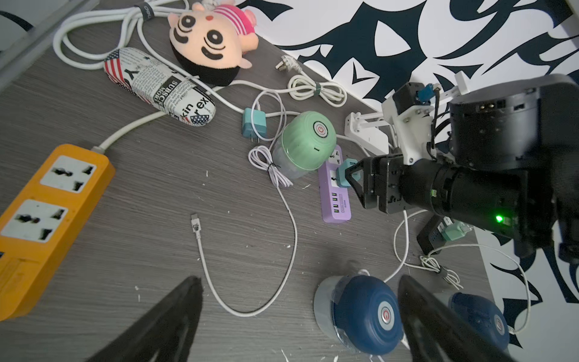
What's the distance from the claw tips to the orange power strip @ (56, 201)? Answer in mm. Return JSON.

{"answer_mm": 273}

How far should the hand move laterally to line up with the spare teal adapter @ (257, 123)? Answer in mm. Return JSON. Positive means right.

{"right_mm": -68}

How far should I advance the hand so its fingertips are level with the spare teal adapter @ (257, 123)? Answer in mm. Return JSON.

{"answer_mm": 312}

